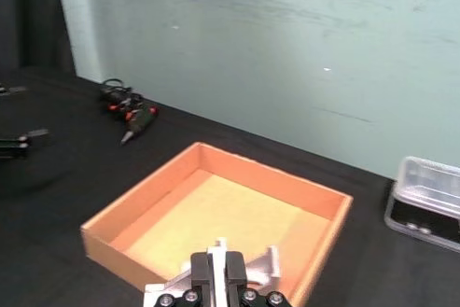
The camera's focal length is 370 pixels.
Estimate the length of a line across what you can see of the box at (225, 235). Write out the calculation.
Physical span ≈ 20.6 cm
Edge pixels: (120, 197), (320, 270)
Span in pixels = √((320 − 120)² + (270 − 197)²) = 213 px
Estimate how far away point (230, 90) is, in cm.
93.6
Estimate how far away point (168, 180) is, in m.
0.450
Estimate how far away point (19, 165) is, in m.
0.511
